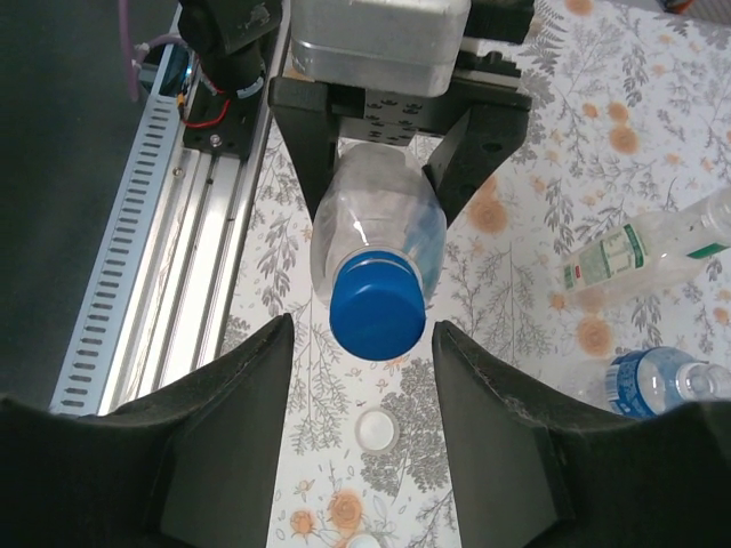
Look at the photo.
- What's the left-right separation from the fingertips to the tall bottle near (685, 238)?
- 0.24 meters right
- Estimate how far from the lens the tall bottle near (685, 238) is.
- 0.34 meters
- Sideways adjustment for the blue label near (634, 384)?
- 0.21 meters right
- Along the gripper's pointing direction, how far is the fingertip plane from the green-and-white label near (611, 263)?
- 0.19 meters
- how far sideways is the green-and-white label near (611, 263) from the tool tip
- 0.22 meters right
